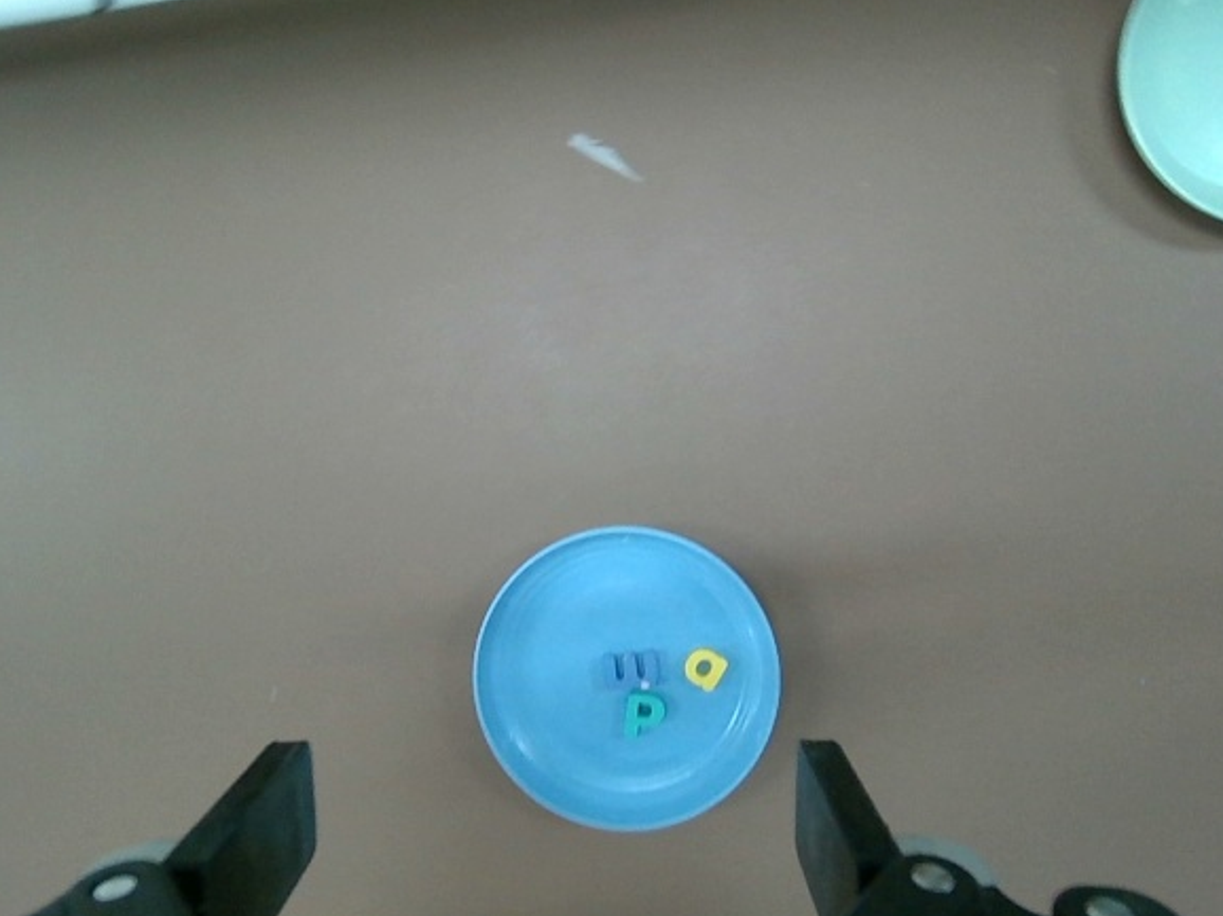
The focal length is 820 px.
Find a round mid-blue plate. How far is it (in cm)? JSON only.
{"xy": [629, 671], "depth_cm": 54.0}
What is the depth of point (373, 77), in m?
0.548
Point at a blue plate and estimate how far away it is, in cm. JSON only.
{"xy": [1198, 70], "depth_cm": 51.1}
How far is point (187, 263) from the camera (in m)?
0.558
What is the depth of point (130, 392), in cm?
56.2
